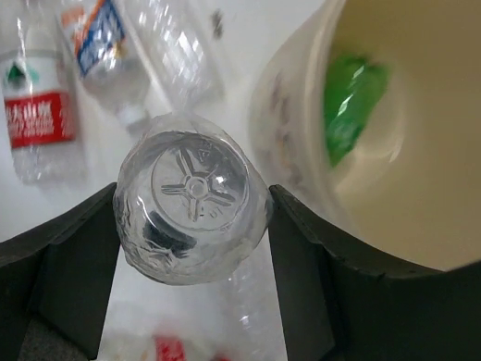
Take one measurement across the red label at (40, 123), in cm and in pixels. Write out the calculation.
True size ≈ 4.8 cm
Edge pixels: (36, 94), (43, 144)
Size in the image = sqrt((43 - 36)^2 + (144 - 94)^2) = 50 px
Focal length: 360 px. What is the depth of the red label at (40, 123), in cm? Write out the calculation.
Distance = focal length * true size / size in the image = 360 * 4.8 / 50 = 34.6 cm
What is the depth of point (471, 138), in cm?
35.2
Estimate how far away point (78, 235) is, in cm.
9.6
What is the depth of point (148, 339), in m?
0.43
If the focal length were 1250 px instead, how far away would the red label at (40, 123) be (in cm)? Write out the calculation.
Distance = focal length * true size / size in the image = 1250 * 4.8 / 50 = 120.0 cm
